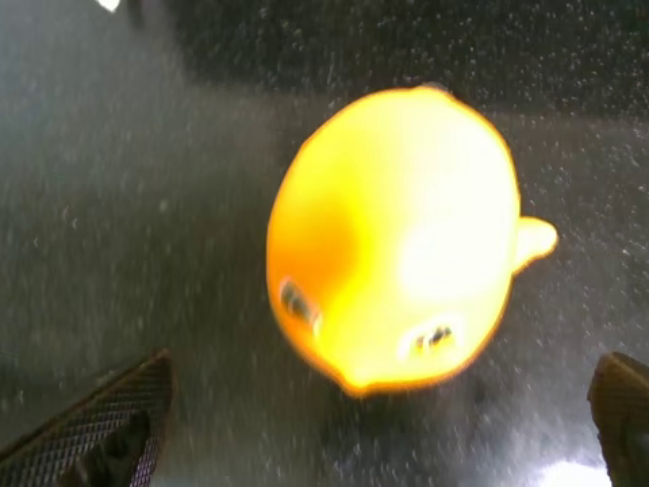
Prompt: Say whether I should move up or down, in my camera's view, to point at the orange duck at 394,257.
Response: up

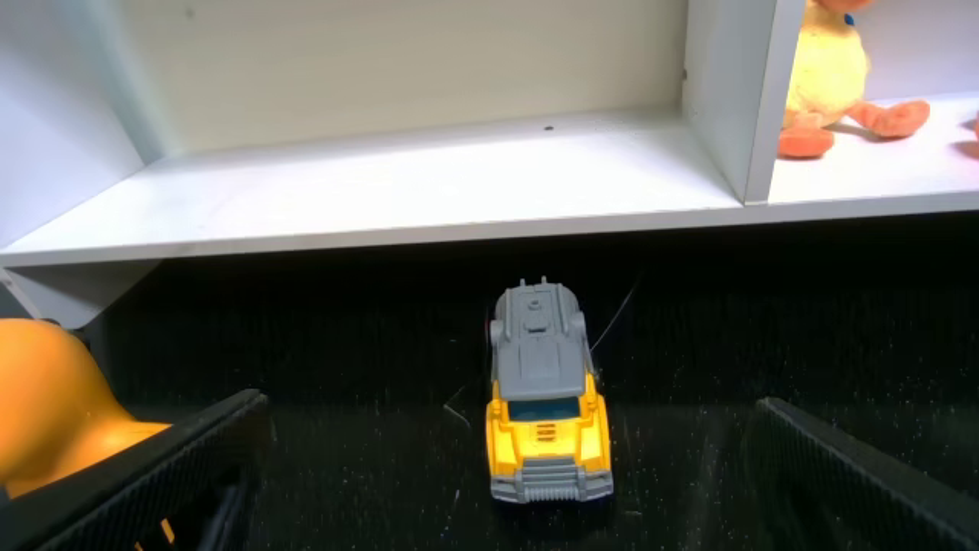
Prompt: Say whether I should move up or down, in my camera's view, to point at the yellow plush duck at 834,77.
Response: up

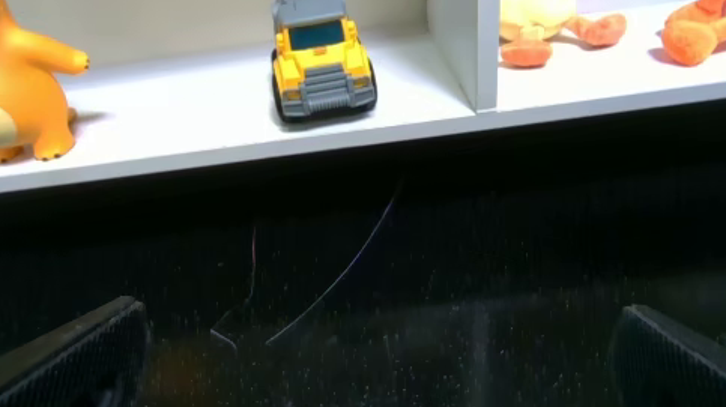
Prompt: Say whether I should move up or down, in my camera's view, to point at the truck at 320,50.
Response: up

